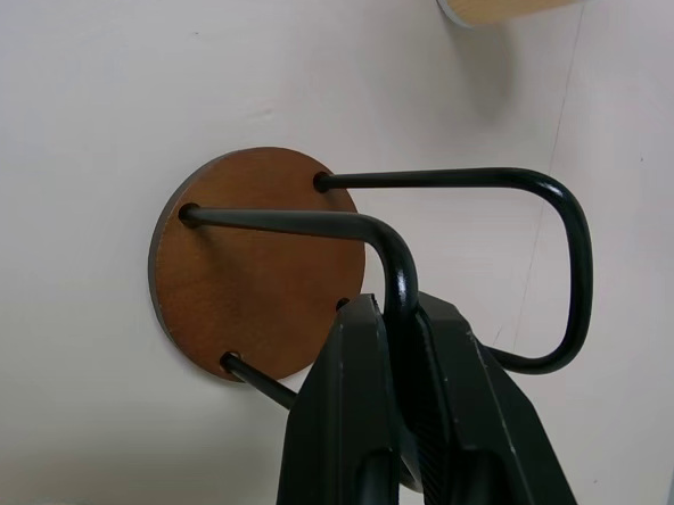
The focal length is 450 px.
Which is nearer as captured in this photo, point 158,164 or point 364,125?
point 158,164

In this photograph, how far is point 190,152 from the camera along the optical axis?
6.99 inches

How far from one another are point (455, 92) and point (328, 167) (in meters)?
0.102

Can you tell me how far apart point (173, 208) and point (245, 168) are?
0.107 feet

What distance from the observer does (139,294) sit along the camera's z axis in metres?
0.171

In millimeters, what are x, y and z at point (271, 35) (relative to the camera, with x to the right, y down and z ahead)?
(-28, -93, 194)

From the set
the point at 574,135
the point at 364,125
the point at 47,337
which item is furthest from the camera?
the point at 574,135

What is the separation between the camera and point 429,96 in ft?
0.817

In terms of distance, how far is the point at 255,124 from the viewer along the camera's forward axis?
7.52 inches

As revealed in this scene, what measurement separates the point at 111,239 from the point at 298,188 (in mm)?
76

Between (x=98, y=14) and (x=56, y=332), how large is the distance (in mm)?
114

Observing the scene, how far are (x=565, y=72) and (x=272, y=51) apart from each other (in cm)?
22.6

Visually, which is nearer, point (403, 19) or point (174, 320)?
point (174, 320)

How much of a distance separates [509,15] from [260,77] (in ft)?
0.435

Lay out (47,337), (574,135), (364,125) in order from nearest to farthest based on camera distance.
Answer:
1. (47,337)
2. (364,125)
3. (574,135)

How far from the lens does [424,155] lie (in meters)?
0.249

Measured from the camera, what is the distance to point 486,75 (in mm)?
271

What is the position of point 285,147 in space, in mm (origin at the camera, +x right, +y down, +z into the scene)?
(-23, -46, 199)

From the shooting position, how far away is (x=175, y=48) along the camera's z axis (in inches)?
6.84

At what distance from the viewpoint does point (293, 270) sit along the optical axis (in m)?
0.189

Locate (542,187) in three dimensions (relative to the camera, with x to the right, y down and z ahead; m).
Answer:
(0.044, -0.014, 0.096)

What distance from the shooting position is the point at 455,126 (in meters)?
0.262

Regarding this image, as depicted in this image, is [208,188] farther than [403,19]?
No
